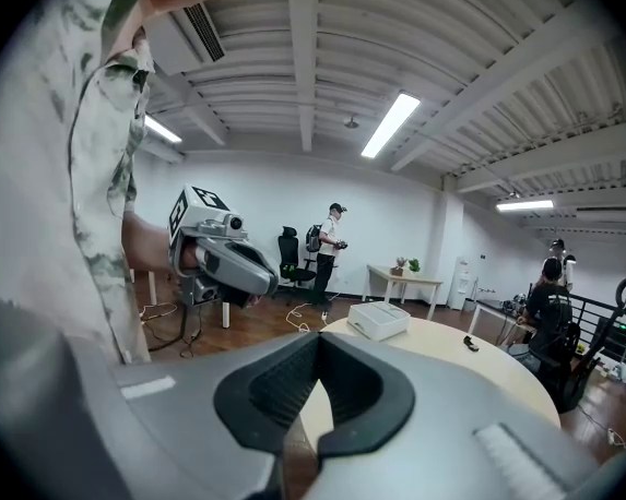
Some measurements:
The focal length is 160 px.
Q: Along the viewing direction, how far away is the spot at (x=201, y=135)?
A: Approx. 2.65 m
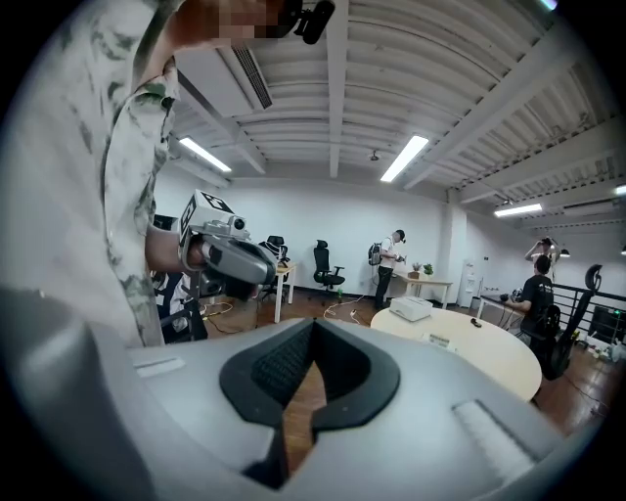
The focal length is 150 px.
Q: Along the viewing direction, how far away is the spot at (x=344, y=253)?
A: Approx. 3.24 m
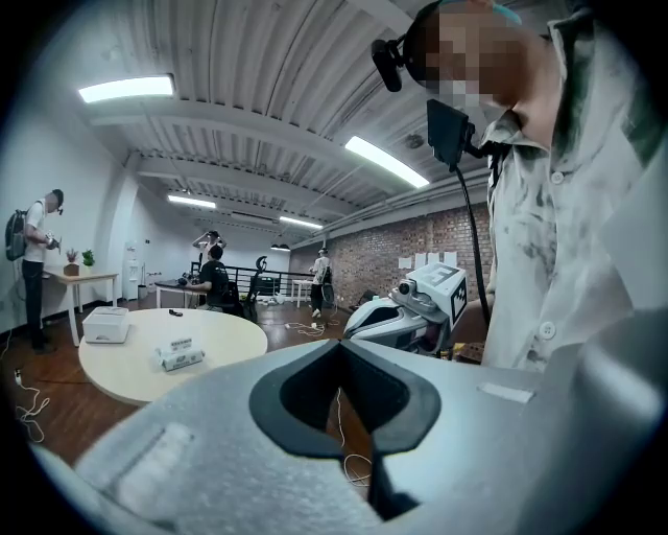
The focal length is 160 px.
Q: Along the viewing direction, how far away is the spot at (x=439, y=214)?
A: Approx. 2.37 m
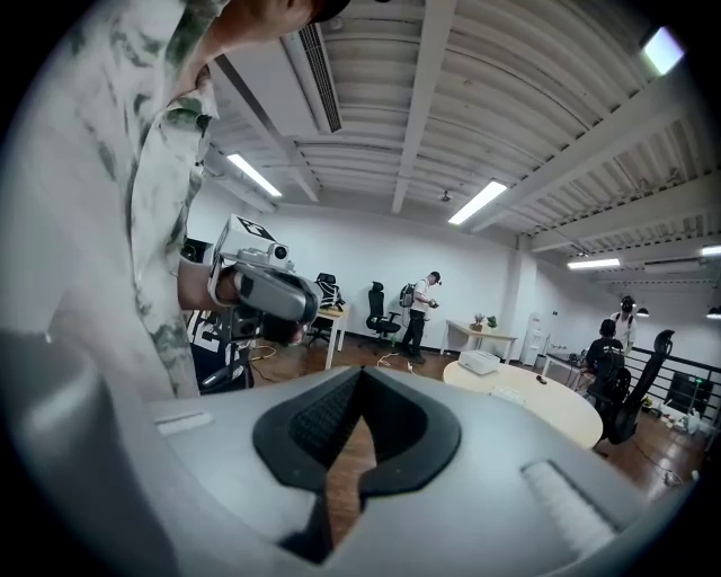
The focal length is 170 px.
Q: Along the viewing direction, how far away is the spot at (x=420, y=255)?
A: Approx. 3.30 m
